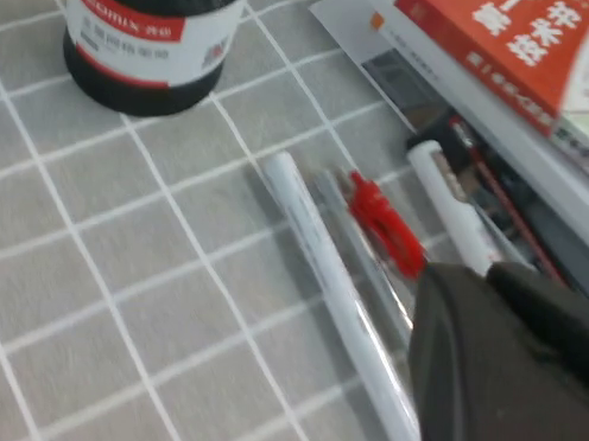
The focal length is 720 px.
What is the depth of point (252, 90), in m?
0.373
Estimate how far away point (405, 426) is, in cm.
29.5
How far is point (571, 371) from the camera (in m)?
0.083
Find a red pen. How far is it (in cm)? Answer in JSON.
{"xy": [371, 208], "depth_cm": 34.4}
